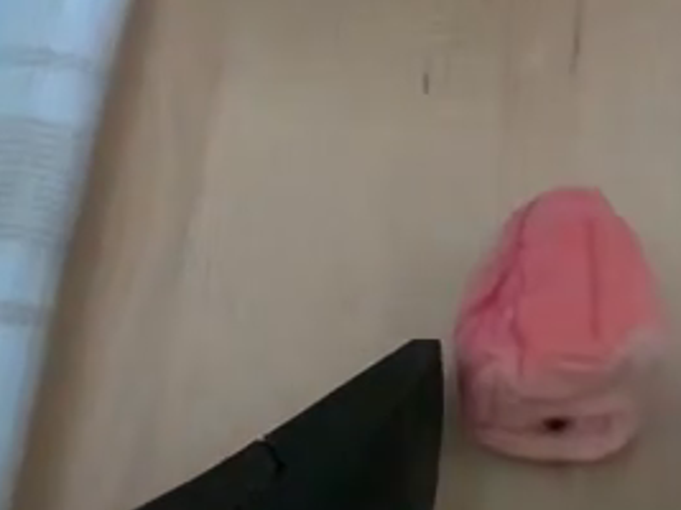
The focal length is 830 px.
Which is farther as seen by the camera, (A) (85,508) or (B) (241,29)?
(B) (241,29)

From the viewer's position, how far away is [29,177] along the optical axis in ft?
0.426

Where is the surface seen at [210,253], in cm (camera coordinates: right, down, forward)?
(-1.8, 0.0, 13.0)

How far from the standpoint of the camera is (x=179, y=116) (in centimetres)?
14.0

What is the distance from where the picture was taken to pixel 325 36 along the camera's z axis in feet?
0.457

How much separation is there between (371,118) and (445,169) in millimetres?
15

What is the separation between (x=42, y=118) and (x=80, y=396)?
0.136 feet

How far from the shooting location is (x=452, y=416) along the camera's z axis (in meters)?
0.113

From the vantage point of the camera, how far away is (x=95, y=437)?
124mm

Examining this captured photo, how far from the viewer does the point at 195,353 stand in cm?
12.5

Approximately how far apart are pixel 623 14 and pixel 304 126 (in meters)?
0.055

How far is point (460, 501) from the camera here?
109 mm

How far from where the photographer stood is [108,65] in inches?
5.49

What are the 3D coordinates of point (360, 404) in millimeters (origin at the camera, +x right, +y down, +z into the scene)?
(2, 15, 86)

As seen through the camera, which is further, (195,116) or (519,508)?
(195,116)

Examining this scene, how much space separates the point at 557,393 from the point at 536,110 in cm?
4.9

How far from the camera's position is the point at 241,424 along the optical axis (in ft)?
0.392

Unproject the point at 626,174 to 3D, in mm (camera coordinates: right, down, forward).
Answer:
(43, -12, 119)

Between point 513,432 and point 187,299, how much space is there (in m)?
0.052

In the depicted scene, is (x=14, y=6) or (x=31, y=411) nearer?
(x=31, y=411)

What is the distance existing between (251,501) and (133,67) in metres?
0.096
